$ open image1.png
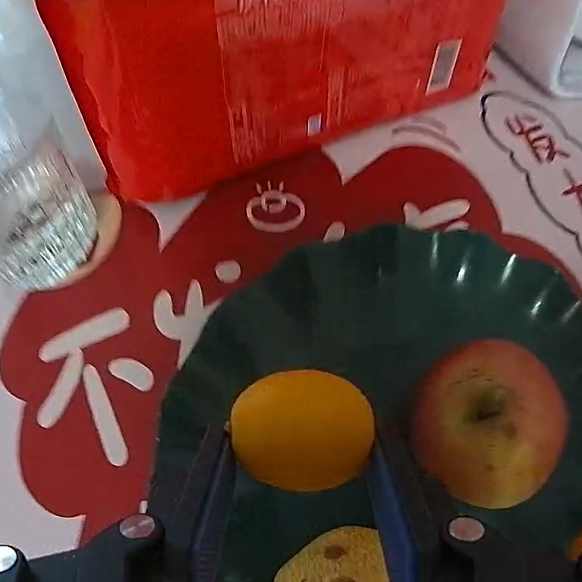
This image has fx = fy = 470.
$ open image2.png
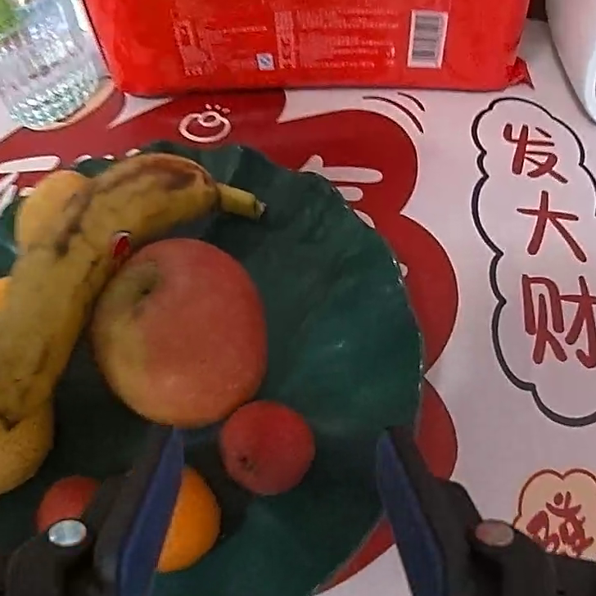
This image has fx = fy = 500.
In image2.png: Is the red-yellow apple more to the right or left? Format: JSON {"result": "left"}
